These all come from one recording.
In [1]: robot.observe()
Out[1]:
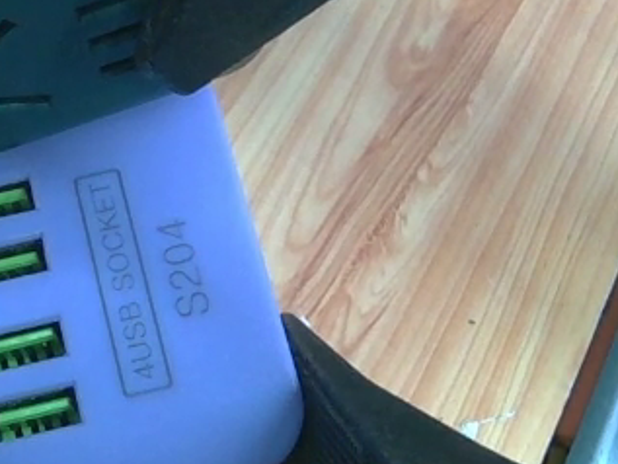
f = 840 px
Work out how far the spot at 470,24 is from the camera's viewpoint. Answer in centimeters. 23.5
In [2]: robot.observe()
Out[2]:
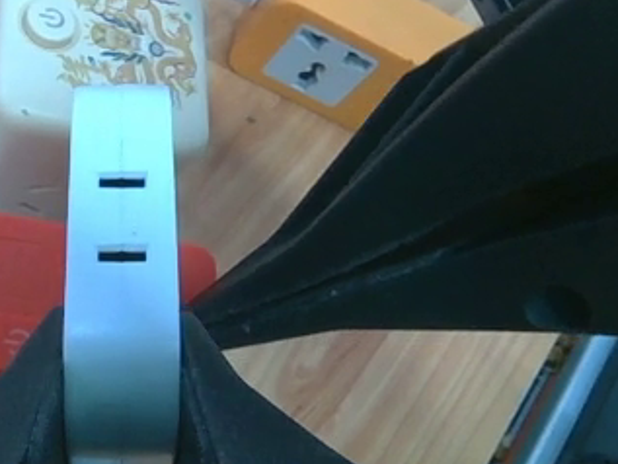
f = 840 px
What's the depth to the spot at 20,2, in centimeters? 19.2
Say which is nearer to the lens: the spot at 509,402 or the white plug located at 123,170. white plug located at 123,170
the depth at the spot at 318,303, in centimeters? 15.0
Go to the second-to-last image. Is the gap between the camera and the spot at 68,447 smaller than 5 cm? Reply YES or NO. NO
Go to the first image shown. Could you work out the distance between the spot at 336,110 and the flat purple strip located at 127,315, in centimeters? 10.3
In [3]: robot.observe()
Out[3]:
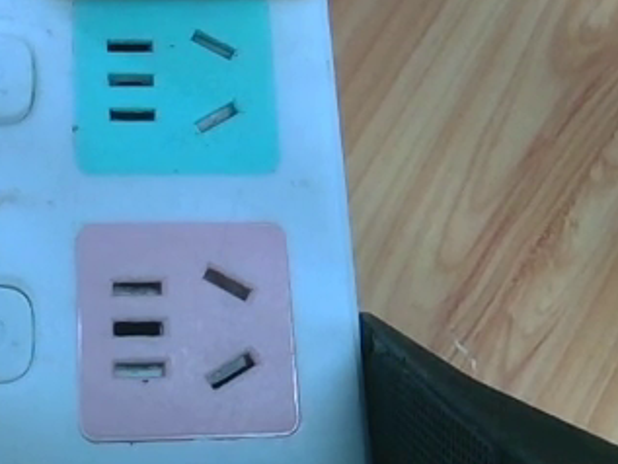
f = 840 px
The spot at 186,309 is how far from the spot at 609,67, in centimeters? 12.4
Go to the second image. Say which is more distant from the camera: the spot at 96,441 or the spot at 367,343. spot at 367,343
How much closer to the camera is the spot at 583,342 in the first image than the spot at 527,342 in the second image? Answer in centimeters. 14.3
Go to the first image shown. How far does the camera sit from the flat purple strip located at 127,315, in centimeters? 11.2
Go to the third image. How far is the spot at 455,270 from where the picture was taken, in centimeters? 18.1
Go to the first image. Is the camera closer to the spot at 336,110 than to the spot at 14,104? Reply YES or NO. NO
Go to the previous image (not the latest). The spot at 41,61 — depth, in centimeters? 19.0
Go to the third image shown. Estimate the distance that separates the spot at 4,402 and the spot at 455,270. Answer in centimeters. 9.8
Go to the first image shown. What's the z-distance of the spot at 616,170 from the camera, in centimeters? 24.5
